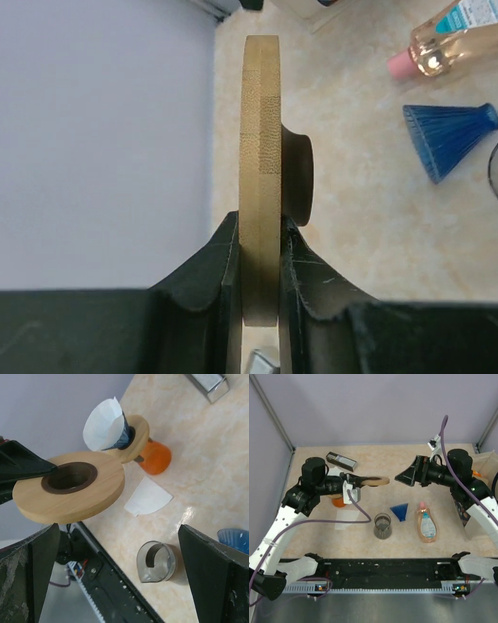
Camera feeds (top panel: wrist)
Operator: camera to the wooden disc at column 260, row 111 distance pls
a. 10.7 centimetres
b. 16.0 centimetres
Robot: a.
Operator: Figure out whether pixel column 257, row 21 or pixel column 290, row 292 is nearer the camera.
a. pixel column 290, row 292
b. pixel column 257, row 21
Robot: a.
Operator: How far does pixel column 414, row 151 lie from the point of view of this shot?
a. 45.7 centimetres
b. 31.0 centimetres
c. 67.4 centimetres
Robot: a.
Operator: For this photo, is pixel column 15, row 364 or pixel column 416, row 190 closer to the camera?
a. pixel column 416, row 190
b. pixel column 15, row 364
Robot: b.
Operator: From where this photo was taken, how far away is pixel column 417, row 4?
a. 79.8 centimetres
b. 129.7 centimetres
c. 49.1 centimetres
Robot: c.
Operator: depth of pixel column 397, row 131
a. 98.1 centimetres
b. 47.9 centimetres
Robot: b.
